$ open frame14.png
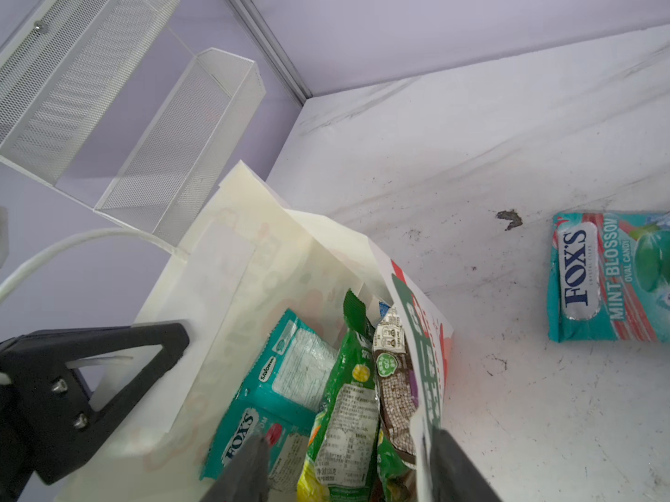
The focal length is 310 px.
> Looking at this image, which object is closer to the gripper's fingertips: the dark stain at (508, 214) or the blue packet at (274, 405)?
The blue packet.
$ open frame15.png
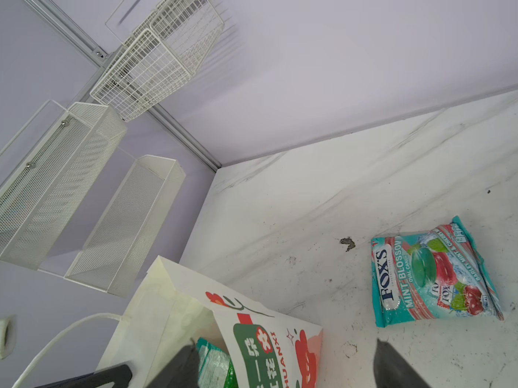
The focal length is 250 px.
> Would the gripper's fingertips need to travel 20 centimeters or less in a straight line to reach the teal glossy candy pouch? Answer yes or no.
No.
